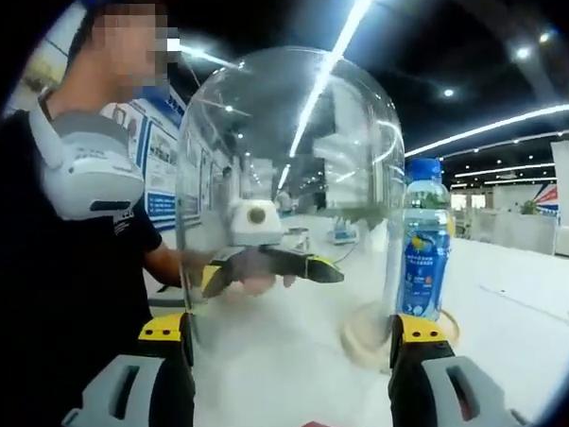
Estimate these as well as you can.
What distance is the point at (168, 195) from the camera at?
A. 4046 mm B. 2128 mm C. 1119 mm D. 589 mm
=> B
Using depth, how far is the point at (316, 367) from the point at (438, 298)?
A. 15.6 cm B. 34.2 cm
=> A
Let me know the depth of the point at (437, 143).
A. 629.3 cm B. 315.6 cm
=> B
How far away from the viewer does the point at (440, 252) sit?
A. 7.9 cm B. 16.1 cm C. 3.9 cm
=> B
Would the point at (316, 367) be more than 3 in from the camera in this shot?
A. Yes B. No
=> A
